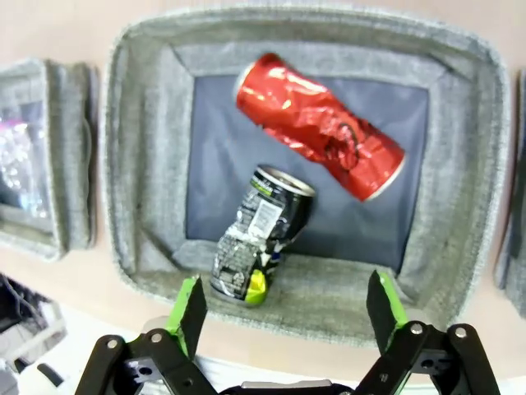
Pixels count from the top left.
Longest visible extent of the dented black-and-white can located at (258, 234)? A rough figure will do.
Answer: Roughly 4 inches
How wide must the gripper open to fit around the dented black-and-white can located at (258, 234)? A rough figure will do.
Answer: Roughly 2 inches
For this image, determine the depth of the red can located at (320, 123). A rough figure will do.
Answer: Roughly 8 inches
